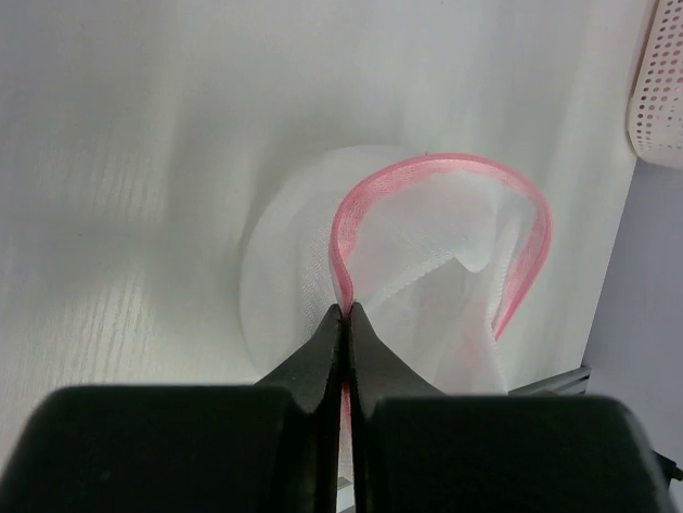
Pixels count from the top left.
How far is the spot at pixel (269, 42) from where the picture was taken? Round it. Reply in plain English. The camera is separated from the spot at pixel (269, 42) by 19 cm.
Report the depth value at the spot at pixel (609, 117). Round it. Reply in plain English. Seen from the camera, the spot at pixel (609, 117) lies at a depth of 54 cm.
In this image, which is closer: the spot at pixel (236, 175) or the spot at pixel (618, 165)? Reply in plain English. The nearer to the camera, of the spot at pixel (236, 175) and the spot at pixel (618, 165), is the spot at pixel (236, 175).
Quick one: depth of the spot at pixel (634, 13)? Round it. Reply in plain English. The distance from the camera to the spot at pixel (634, 13) is 52 cm.
